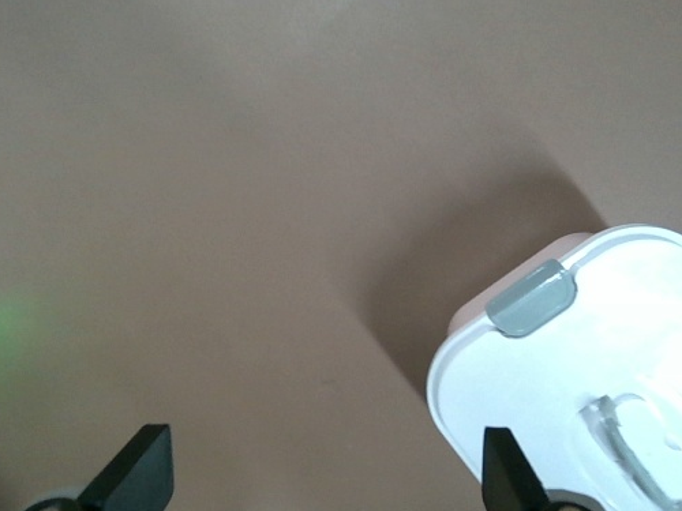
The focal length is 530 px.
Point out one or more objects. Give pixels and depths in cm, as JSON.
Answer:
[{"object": "box", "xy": [629, 346], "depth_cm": 38.6}]

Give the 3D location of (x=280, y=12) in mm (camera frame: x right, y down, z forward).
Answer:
(-59, -236, 515)

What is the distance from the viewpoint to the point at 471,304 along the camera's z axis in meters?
0.52

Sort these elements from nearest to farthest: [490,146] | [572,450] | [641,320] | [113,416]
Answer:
[641,320]
[572,450]
[490,146]
[113,416]

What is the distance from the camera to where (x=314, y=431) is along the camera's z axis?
0.60m

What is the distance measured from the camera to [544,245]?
0.53 meters

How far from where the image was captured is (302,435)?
599 millimetres

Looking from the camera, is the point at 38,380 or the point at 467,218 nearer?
the point at 467,218

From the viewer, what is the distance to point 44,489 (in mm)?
654

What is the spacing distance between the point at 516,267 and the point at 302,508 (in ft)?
1.22

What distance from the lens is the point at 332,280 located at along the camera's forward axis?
561 millimetres

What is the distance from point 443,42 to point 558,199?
19.0cm

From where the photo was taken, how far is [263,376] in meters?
0.59

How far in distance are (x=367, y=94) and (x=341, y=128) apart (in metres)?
0.04

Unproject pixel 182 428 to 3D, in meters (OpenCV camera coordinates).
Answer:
(-0.183, 0.200, 0.615)

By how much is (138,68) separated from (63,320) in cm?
29.2

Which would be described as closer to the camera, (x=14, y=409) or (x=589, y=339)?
(x=589, y=339)

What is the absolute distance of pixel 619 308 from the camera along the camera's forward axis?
0.38 meters
